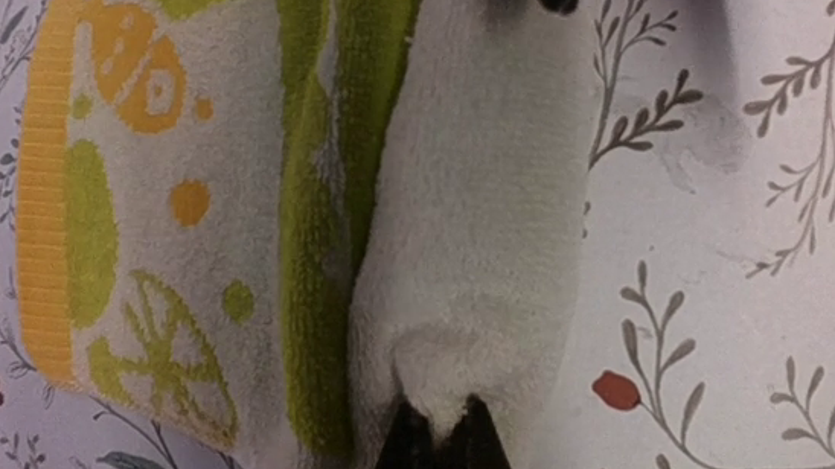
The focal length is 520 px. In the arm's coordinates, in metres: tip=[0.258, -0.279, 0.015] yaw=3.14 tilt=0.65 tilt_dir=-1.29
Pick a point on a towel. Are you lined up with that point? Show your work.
Towel: at (209, 101)
Where the gripper would land, going straight down: (443, 421)
Error right in the image ≈ -0.057 m
Error up in the image ≈ 0.070 m
Image right, in the arm's axes = (cos(yaw), sin(yaw)) = (cos(3.14), sin(3.14)) = (-1.000, 0.002)
Image up, in the arm's axes = (-sin(yaw), cos(yaw)) = (-0.002, -1.000)
Move = error right * image right + error up * image up = -0.057 * (-1.000, 0.002) + 0.070 * (-0.002, -1.000) = (0.057, -0.070) m
New position = tip + move = (0.258, -0.279) + (0.057, -0.070) = (0.315, -0.349) m
Length of the move = sqrt(0.057^2 + (-0.070)^2) = 0.090 m
Lined up (within 0.02 m)? 0.090 >= 0.02, so no
